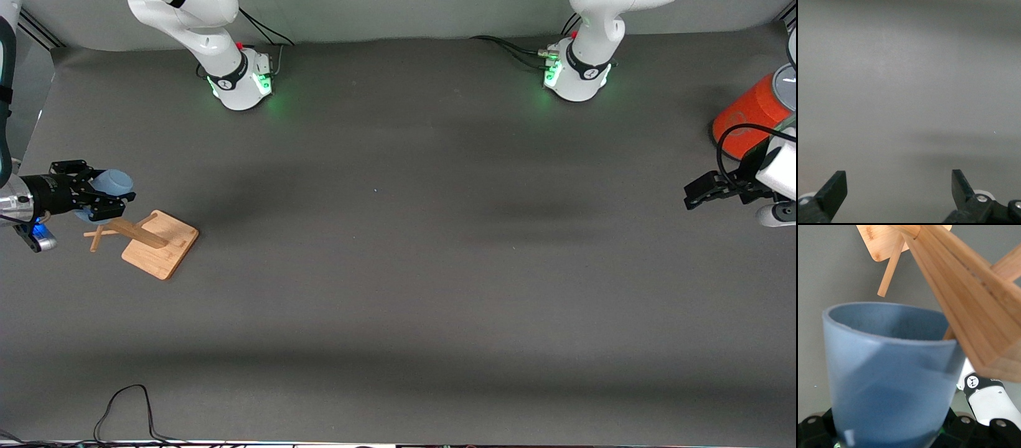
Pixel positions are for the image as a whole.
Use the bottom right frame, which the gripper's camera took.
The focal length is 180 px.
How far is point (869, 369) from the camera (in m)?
0.074
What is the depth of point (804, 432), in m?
0.102
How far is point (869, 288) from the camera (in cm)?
40.4
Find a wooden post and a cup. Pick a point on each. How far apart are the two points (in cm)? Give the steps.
Wooden post: at (974, 313), depth ≈ 7.4 cm
Cup: at (891, 383), depth ≈ 7.5 cm
Offset in the image plane ≈ 4.5 cm
Depth offset = 7.5 - 7.4 = 0.1 cm
Total distance = √(offset in the image plane² + depth offset²) = √(4.5² + 0.1²) = 4.5 cm
